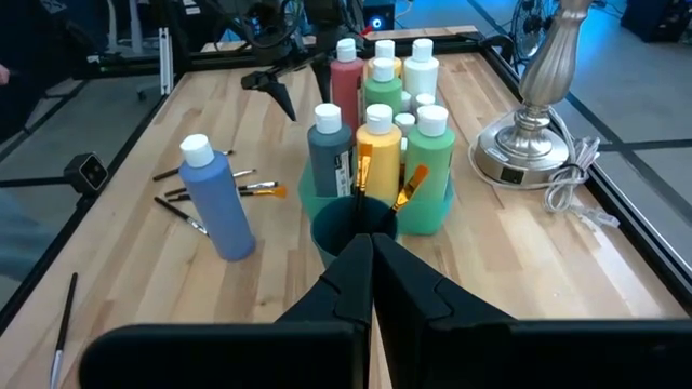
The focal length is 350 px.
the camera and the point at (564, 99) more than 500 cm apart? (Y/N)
N.

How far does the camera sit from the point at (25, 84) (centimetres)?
I'd say 248.5 cm.

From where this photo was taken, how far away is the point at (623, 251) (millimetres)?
That's 411 mm.

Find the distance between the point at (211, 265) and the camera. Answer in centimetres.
I'd estimate 43.2 cm.

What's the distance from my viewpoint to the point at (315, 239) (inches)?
That's 12.7 in.

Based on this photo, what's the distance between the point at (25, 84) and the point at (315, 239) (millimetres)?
They're about 3231 mm apart.

